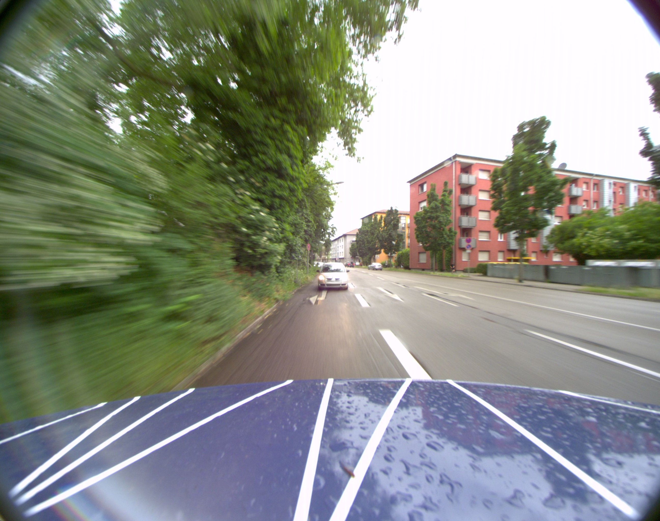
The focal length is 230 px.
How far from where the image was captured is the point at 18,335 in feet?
7.92

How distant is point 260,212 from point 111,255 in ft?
20.6

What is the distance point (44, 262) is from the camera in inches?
67.1

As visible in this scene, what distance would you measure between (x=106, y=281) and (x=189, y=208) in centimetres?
382

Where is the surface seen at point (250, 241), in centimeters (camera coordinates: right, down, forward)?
(-265, -71, 762)

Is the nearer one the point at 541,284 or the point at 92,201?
the point at 92,201

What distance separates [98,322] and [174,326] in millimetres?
1061

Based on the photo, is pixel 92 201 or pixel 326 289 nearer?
pixel 92 201

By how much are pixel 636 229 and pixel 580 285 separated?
9.90 metres

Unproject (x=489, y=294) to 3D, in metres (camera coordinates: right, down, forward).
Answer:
(8.27, 1.63, 12.13)

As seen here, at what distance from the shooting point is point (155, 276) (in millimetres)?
2949

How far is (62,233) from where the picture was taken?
1935mm

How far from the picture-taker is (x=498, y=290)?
46.3 ft

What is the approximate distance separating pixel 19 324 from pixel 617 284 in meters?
21.5

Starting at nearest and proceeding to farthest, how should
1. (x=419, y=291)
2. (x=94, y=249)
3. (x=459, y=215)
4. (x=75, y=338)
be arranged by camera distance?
(x=94, y=249) < (x=75, y=338) < (x=419, y=291) < (x=459, y=215)

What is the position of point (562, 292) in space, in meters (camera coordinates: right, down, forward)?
(12.75, 1.64, 12.80)

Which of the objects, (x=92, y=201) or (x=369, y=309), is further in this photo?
(x=369, y=309)

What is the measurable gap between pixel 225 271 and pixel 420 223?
27.0 metres

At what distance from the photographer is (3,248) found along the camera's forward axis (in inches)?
60.1

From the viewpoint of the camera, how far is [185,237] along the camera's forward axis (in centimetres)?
501

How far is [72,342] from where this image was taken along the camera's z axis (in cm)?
214

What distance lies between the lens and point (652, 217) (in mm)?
18785

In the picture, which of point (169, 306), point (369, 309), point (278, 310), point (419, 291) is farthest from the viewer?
point (419, 291)
